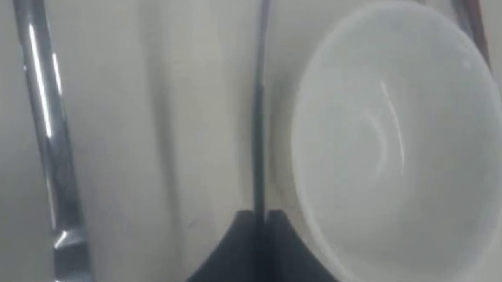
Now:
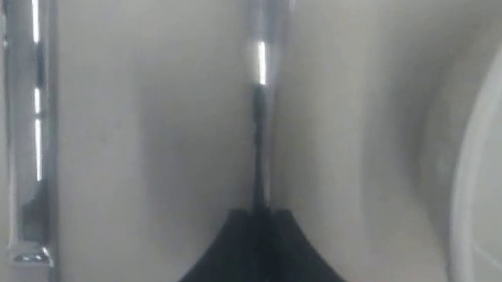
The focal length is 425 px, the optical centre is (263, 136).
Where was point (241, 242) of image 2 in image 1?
on the gripper
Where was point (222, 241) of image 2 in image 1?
on the gripper
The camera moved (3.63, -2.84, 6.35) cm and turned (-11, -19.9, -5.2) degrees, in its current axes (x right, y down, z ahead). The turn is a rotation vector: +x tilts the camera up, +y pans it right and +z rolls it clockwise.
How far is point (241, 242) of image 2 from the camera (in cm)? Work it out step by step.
In image 1: it moves with the camera, so can't triangulate
Depth ≈ 9.6 cm
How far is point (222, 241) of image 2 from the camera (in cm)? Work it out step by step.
In image 1: it moves with the camera, so can't triangulate
Depth ≈ 9.5 cm
